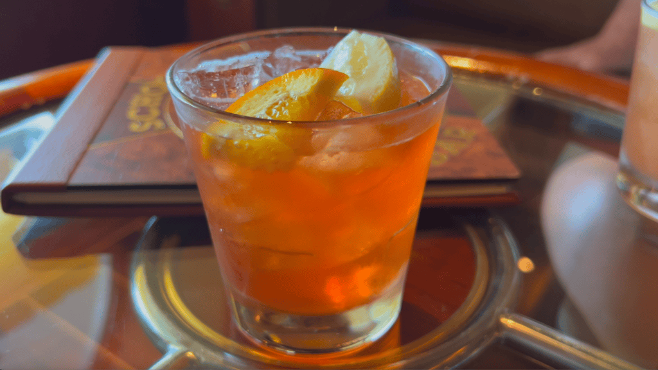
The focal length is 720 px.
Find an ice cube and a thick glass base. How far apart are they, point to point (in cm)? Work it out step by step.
Ice cube: at (223, 79), depth: about 25.4 cm
Thick glass base: at (320, 325), depth: about 23.5 cm
Difference in the image plane: about 9.0 cm
Depth difference = 25.4 - 23.5 = 1.9 cm
Total distance = sqrt(difference in the image plane^2 + depth difference^2) = sqrt(9.0^2 + 1.9^2) = 9.2 cm
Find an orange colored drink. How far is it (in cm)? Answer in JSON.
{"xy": [317, 212], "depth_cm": 21.5}
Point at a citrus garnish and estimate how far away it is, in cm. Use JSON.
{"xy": [277, 107], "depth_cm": 20.8}
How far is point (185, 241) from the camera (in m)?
0.290
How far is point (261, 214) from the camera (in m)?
0.218
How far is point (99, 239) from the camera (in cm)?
28.7
